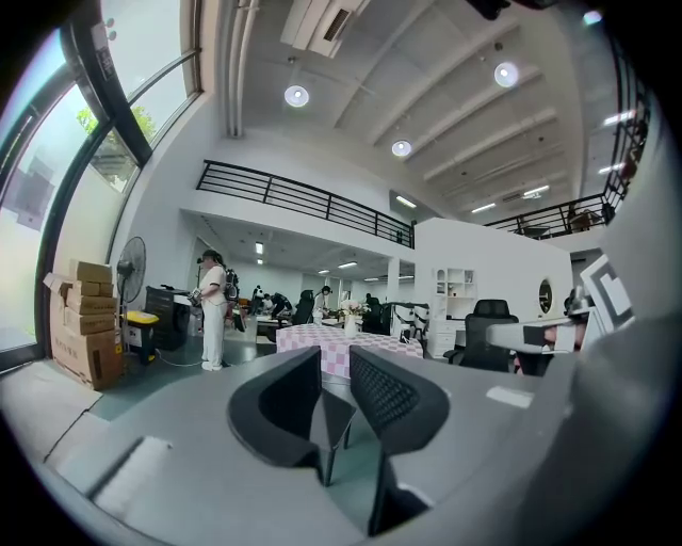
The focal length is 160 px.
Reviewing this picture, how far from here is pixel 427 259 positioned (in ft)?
13.77

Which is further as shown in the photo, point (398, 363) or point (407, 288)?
point (407, 288)

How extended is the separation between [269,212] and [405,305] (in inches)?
145.34

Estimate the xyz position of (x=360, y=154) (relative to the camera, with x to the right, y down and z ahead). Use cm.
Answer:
(80.9, -370.0, 443.1)

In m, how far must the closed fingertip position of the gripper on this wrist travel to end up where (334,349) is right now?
1.14

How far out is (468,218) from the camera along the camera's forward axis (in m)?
5.70

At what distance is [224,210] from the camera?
2771mm

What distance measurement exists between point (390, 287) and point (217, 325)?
409.6cm

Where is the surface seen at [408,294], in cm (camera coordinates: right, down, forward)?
(273.1, 92.6, 563.1)

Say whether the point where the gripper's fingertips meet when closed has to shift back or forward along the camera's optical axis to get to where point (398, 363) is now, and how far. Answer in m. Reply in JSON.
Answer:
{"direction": "back", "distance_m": 0.034}

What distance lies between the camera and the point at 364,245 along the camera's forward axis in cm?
409.2

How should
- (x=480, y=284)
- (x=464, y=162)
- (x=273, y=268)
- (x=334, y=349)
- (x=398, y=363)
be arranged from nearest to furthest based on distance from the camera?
(x=398, y=363) < (x=334, y=349) < (x=480, y=284) < (x=464, y=162) < (x=273, y=268)

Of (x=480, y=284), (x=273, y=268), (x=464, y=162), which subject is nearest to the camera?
(x=480, y=284)

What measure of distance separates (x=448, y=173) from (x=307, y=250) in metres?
5.84

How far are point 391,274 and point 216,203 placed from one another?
4674mm

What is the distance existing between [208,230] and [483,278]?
730.1 cm

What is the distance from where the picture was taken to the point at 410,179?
5229 mm

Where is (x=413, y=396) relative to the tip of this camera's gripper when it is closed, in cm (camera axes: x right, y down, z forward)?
(2.8, 0.4, -5.3)

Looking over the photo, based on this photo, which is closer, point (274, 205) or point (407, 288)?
point (274, 205)

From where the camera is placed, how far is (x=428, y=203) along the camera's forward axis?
5.51 m

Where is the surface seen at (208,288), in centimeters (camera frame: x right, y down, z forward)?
(-150.7, 21.9, 161.1)

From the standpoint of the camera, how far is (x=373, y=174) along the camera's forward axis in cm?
460.4

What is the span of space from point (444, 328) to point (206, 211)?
5.33m

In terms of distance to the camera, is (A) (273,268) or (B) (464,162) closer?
(B) (464,162)

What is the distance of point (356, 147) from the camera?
4378 millimetres

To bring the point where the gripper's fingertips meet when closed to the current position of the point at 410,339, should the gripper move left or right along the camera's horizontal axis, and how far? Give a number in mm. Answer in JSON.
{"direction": "right", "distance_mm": 690}

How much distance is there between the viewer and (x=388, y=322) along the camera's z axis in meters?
3.58
